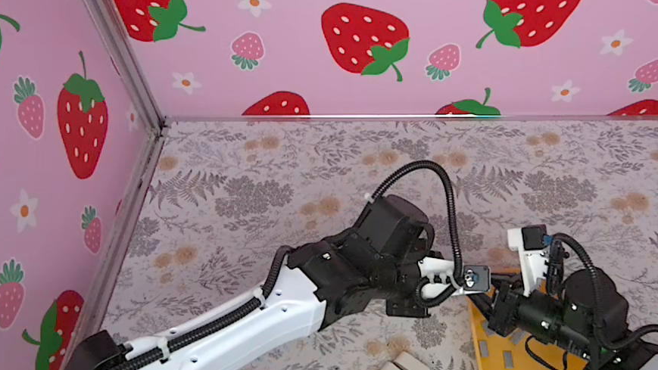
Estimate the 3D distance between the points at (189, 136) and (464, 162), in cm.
60.3
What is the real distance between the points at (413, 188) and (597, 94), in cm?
47.9
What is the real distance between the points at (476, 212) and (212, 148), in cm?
57.6
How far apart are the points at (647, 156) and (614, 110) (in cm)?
14.7
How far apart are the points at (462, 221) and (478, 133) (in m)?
0.24
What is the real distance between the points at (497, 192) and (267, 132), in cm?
51.6
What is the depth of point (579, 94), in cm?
122.8
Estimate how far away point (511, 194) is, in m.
1.11
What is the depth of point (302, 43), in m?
1.13
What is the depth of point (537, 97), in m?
1.24
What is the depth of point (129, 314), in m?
0.95
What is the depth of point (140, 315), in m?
0.95
